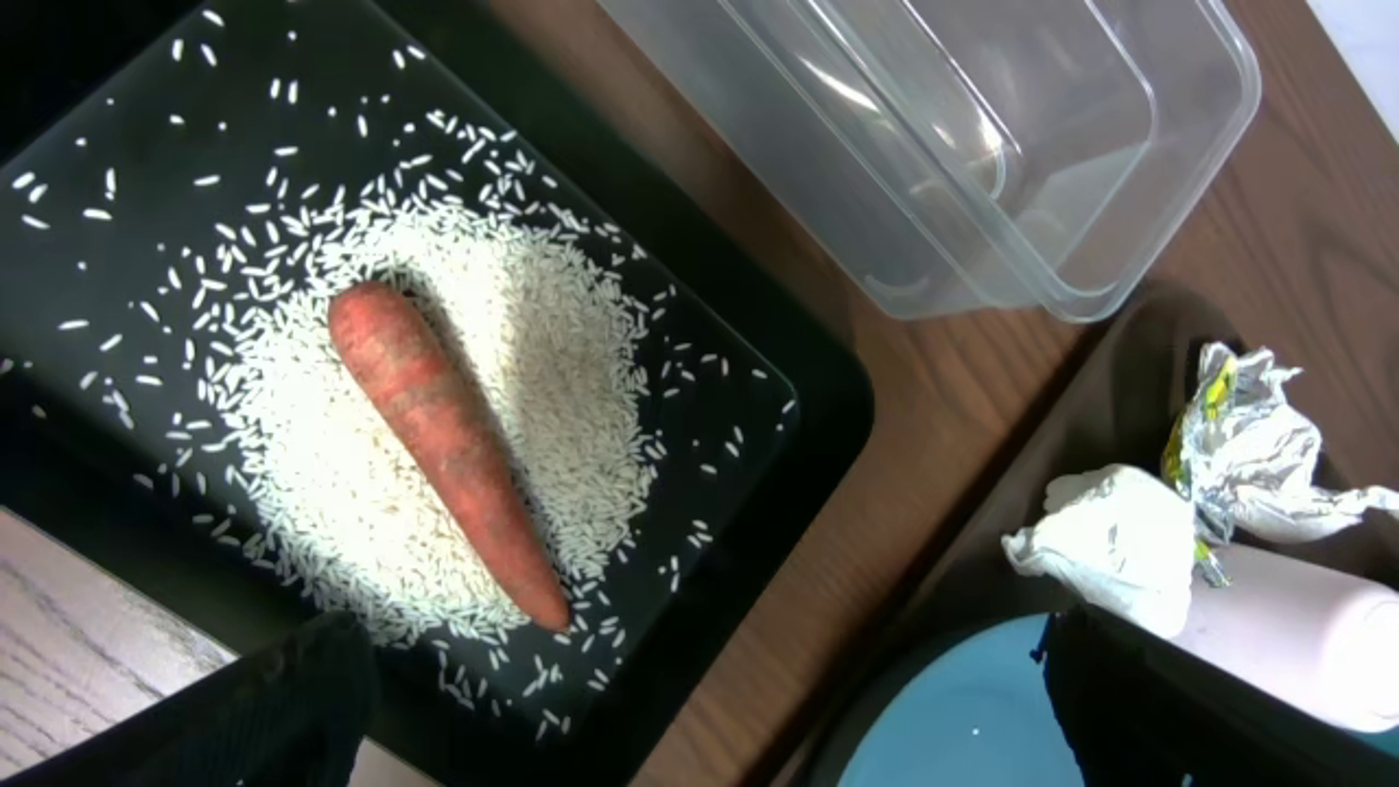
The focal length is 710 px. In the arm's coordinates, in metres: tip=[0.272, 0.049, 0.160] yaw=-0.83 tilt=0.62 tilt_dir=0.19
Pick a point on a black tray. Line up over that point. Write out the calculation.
Black tray: pixel (71, 457)
Going straight down, the gripper lands at: (538, 517)
Gap right in the image ≈ -0.136 m
Gap up in the image ≈ 0.022 m
Image right, in the arm's axes = (cos(yaw), sin(yaw)) = (cos(-0.83), sin(-0.83)) = (0.675, -0.738)
Image up, in the arm's axes = (-sin(yaw), cos(yaw)) = (0.738, 0.675)
Move = gap right · image right + gap up · image up = -0.136 · (0.675, -0.738) + 0.022 · (0.738, 0.675) = (-0.076, 0.115) m
Goal = tip + move = (0.272, 0.049) + (-0.076, 0.115) = (0.196, 0.164) m
Length of the move = √((-0.076)² + 0.115²) = 0.138 m
Lined up to begin with (within 0.02 m)? 0.138 ≥ 0.02, so no
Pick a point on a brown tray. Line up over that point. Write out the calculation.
Brown tray: pixel (1109, 418)
Going straight down, the gripper lands at: (538, 517)
Gap right in the image ≈ 0.268 m
Gap up in the image ≈ 0.040 m
Image right, in the arm's axes = (cos(yaw), sin(yaw)) = (cos(-0.83), sin(-0.83)) = (0.675, -0.738)
Image up, in the arm's axes = (-sin(yaw), cos(yaw)) = (0.738, 0.675)
Move = gap right · image right + gap up · image up = 0.268 · (0.675, -0.738) + 0.040 · (0.738, 0.675) = (0.210, -0.171) m
Goal = tip + move = (0.272, 0.049) + (0.210, -0.171) = (0.482, -0.122) m
Length of the move = √(0.210² + (-0.171)²) = 0.271 m
Lined up to begin with (within 0.02 m)? 0.271 ≥ 0.02, so no
